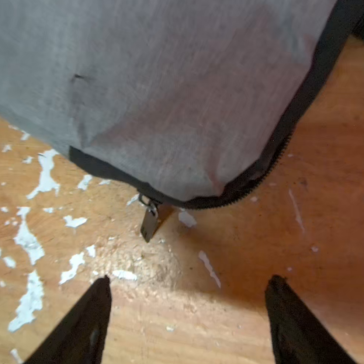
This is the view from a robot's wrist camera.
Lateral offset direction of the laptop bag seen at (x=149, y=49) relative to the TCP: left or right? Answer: left
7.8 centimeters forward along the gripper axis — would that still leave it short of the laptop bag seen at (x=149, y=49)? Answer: no
